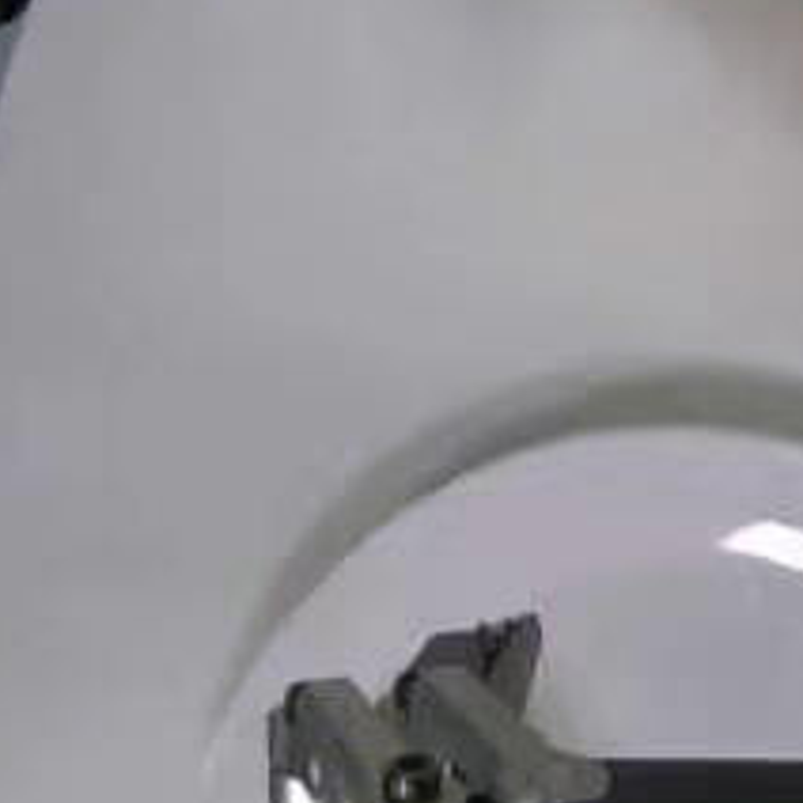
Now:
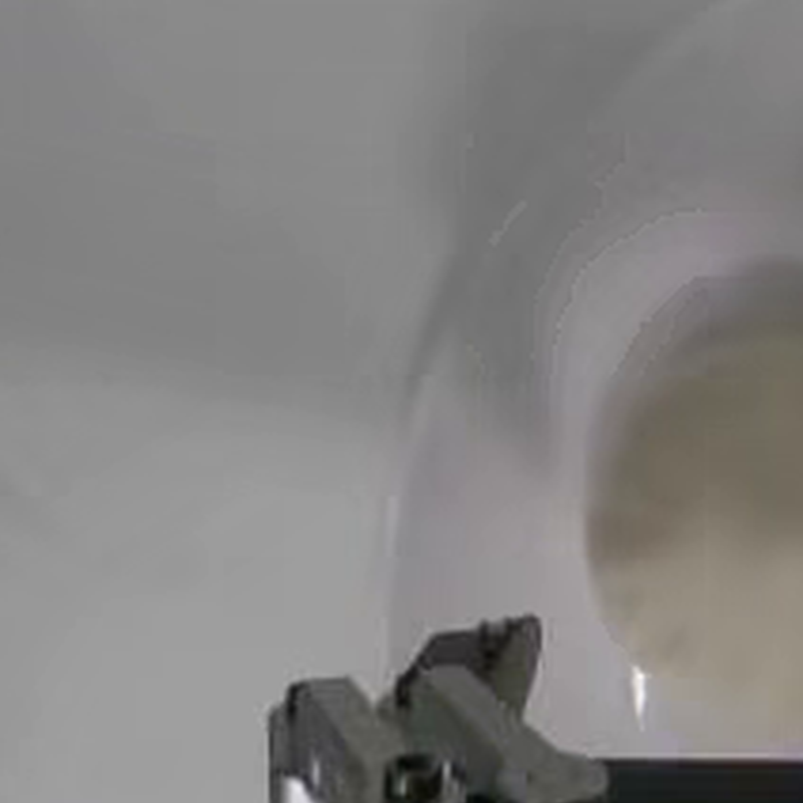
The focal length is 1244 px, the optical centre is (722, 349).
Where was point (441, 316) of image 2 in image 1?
[224, 692]
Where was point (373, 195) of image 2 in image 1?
[180, 611]
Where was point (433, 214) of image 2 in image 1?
[221, 623]
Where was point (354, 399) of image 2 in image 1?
[160, 751]
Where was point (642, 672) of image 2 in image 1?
out of view
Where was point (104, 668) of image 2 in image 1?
out of view
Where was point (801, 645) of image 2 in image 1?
out of view
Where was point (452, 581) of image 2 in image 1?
out of view
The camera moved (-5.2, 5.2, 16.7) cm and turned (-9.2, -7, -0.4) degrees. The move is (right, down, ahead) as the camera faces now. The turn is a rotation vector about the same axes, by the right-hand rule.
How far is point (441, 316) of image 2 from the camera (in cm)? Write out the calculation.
Same point in image 1: (224, 692)
Lens distortion: small
Corrected for the turn = (224, 692) rotated by (9.2, 7, 0.4) degrees = (403, 472)
Shift in y = 472 - 316 = 156 px
Pixels from centre = 472 - 349 = 123 px
Depth = (focal length * move down - pixels from centre * move ahead) / shift = (1244 * 5.2 - 123 * 16.7) / 156 = (6468.8 - 2054.1) / 156 = 4414.7 / 156 = 28.3 cm
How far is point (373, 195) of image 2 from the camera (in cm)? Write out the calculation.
Same point in image 1: (180, 611)
Lens distortion: small
Corrected for the turn = (180, 611) rotated by (9.2, 7, 0.4) degrees = (360, 398)
Shift in y = 398 - 195 = 203 px
Pixels from centre = 398 - 349 = 49 px
Depth = (focal length * move down - pixels from centre * move ahead) / shift = (1244 * 5.2 - 49 * 16.7) / 203 = (6468.8 - 818.3) / 203 = 5650.5 / 203 = 27.8 cm
